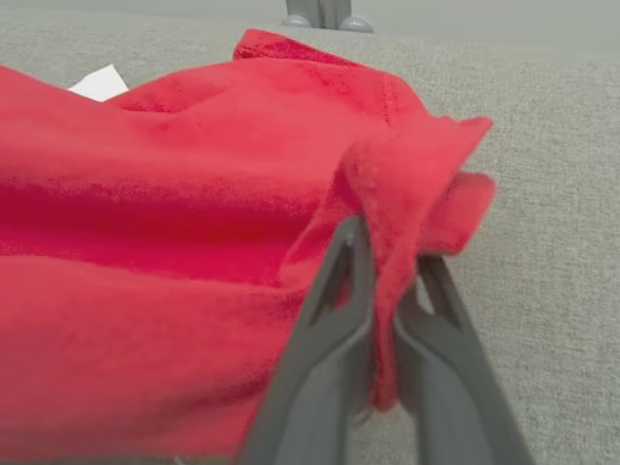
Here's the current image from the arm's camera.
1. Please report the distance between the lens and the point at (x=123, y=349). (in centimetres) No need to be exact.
13 cm
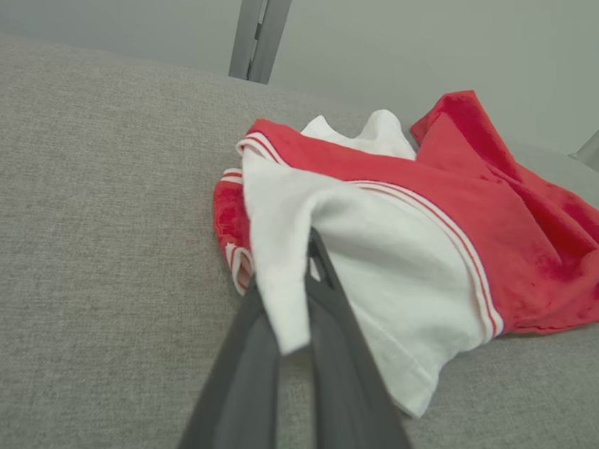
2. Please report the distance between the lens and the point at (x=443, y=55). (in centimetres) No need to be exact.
69 cm
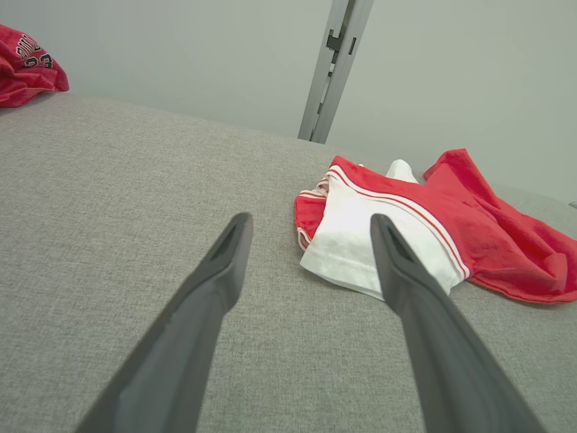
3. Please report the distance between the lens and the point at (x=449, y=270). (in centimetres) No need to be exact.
23 cm
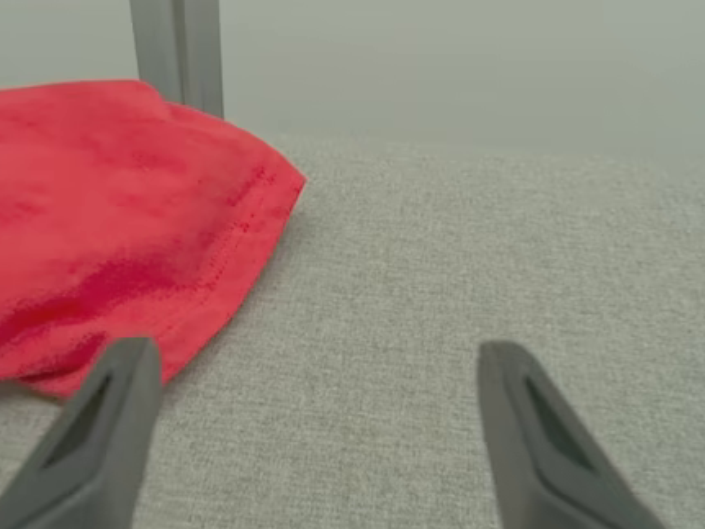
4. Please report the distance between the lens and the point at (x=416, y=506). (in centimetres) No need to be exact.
21 cm
